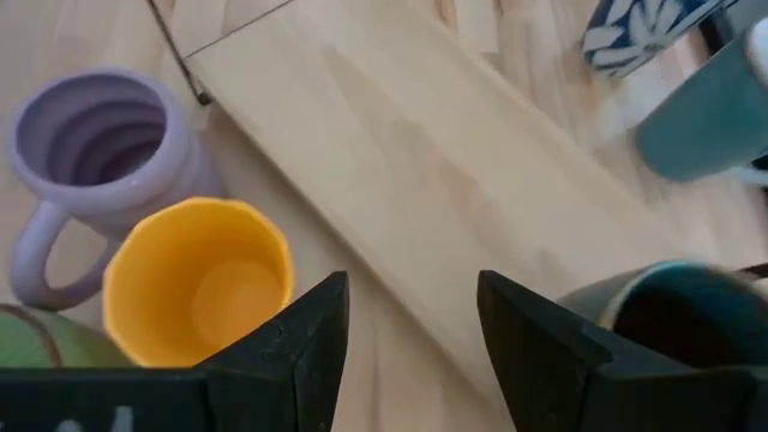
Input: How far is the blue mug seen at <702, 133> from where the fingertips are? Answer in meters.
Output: 0.345 m
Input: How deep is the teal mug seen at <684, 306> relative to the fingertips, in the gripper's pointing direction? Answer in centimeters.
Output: 6.2 cm
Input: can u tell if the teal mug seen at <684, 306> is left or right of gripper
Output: Right
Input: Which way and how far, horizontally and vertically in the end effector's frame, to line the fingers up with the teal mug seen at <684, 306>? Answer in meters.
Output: 0.135 m right and 0.049 m down
